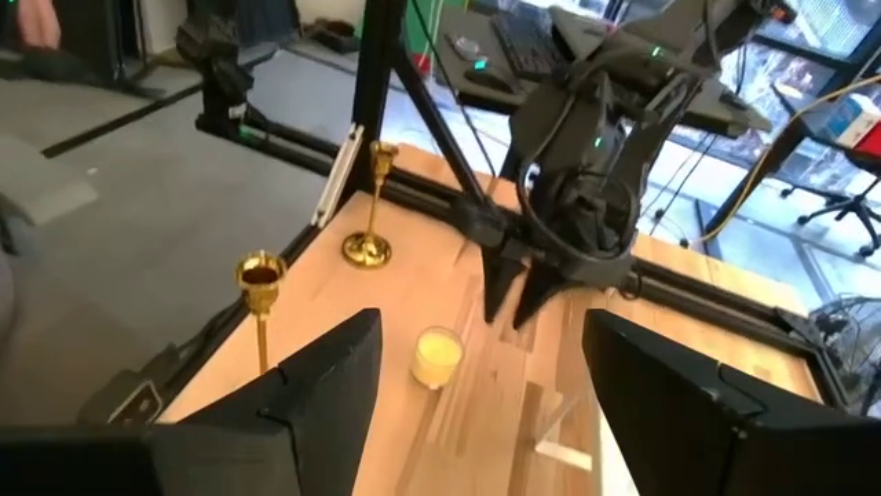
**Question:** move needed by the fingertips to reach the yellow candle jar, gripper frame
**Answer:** left: 2.2 centimetres, then down: 20.7 centimetres, then forward: 31.2 centimetres

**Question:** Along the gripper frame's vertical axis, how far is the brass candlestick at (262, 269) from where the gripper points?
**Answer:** down: 6.1 centimetres

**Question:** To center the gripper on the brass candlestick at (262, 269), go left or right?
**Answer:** left

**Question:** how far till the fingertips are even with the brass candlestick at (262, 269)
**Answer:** around 17.6 centimetres

